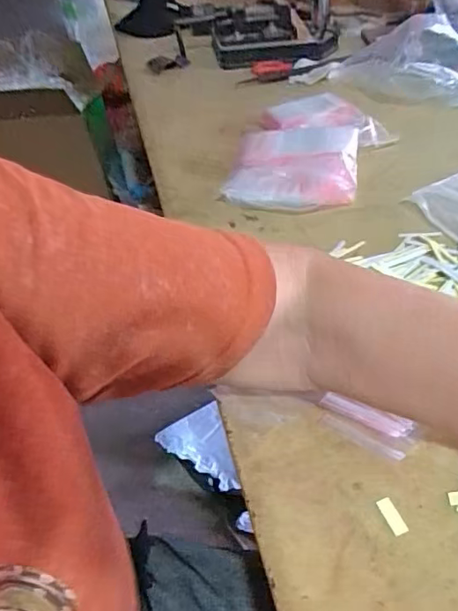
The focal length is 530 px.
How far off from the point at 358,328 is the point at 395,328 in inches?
0.83

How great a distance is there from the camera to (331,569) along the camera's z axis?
12.41 inches

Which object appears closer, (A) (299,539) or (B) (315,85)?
(A) (299,539)

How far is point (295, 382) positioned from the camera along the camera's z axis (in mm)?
325

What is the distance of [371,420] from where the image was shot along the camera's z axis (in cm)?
39.8

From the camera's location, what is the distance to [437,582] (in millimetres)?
296

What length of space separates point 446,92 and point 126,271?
0.802m

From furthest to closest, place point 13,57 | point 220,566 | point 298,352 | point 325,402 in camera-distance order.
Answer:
point 13,57, point 220,566, point 325,402, point 298,352

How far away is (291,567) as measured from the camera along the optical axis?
320 mm

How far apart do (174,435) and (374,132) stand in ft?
2.680

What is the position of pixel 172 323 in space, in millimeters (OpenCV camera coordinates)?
(-25, 10, 264)

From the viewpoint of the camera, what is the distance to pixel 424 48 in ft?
2.683

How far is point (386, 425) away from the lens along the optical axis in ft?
1.285

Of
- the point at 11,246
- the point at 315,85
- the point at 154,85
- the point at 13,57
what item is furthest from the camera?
the point at 13,57

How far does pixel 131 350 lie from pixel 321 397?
207 mm

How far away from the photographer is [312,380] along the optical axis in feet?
1.048

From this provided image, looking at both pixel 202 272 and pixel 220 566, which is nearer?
pixel 202 272

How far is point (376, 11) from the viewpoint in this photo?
1265 mm

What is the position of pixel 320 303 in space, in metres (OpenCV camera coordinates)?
(0.052, 0.000, 0.294)

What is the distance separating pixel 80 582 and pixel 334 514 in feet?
0.543

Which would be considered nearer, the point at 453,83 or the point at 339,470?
the point at 339,470

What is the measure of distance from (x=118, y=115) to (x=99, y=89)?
0.362 ft

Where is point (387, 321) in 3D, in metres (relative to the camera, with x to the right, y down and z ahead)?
(0.087, 0.009, 0.278)
